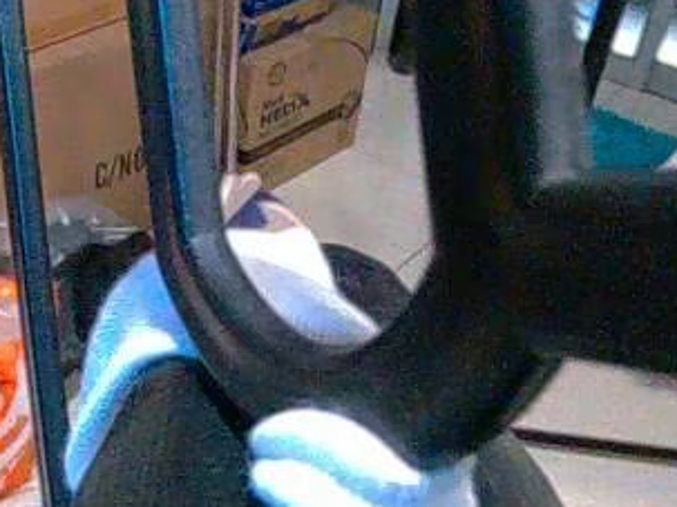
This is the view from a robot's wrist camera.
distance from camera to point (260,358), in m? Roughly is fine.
~0.07 meters

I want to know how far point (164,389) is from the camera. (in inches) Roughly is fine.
~3 inches

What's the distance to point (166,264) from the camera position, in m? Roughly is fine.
~0.07 meters

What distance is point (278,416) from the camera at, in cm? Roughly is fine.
~6 centimeters

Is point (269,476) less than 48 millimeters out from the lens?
no

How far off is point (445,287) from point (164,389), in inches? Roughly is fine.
~1 inch

